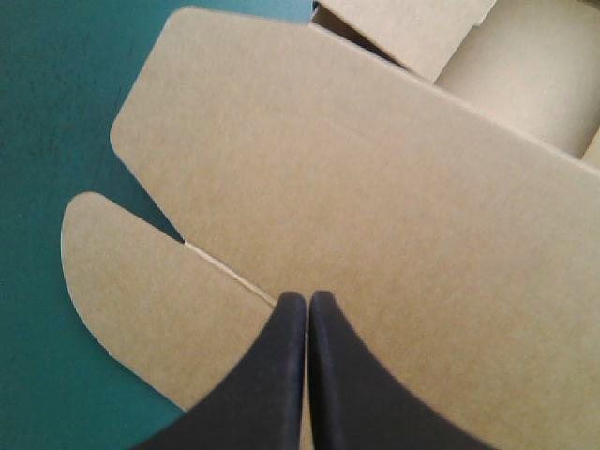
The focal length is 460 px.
- Distance between the spot at x=280, y=322 and the spot at x=120, y=100 please
Give it in cm.
- 37.8 cm
- Distance between the spot at x=25, y=128 and the spot at x=205, y=433 please
Give it in cm.
- 43.9 cm
- Distance between the spot at x=62, y=96 and the spot at x=132, y=77 please
Give it in cm.
- 6.6 cm
- how far away is the spot at x=25, y=128 from the camera in this shot
Give it in cm.
- 42.0 cm
- Of the two, the spot at x=280, y=322 and the spot at x=81, y=178, which is closest to the camera?
- The spot at x=280, y=322
- From this vantage point, how far off is the spot at x=132, y=77? Give it in cm.
- 42.9 cm
- Tell me the distance from the camera to the spot at x=62, y=96. Give it in cm.
- 42.9 cm
- Please determine whether the spot at x=205, y=433 is closer to the camera than the spot at x=120, y=100. True or false?
- True
